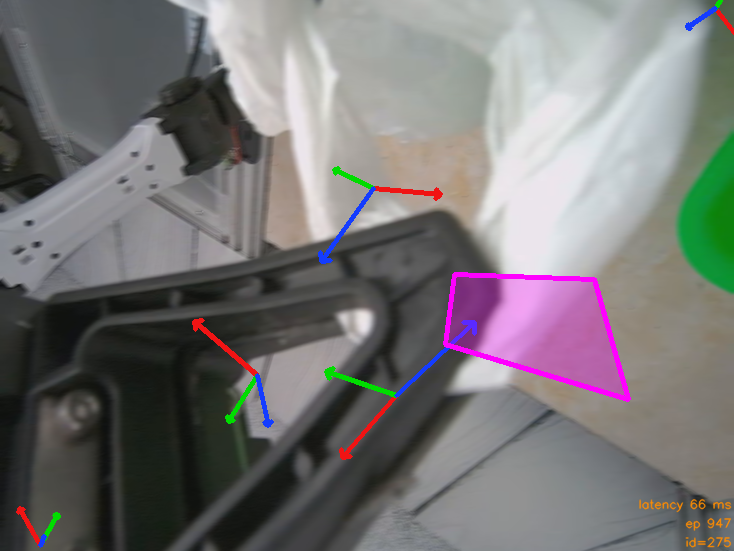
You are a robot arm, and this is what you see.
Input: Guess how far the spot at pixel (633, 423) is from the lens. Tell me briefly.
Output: The camera is 58.5cm from the spot at pixel (633, 423).
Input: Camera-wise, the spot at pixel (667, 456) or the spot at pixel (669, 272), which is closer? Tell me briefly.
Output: That would be the spot at pixel (669, 272).
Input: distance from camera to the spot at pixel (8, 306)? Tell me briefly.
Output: Close to 6.9cm.
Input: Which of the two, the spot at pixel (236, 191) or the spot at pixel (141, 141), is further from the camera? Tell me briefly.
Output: Looks like the spot at pixel (236, 191).
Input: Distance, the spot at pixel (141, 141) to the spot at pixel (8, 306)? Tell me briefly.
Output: Straight line: 35.6cm.
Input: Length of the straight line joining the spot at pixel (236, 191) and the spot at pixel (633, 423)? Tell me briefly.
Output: Roughly 60.3cm.
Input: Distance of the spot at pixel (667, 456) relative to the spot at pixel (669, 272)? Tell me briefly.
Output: Looks like 28.3cm.
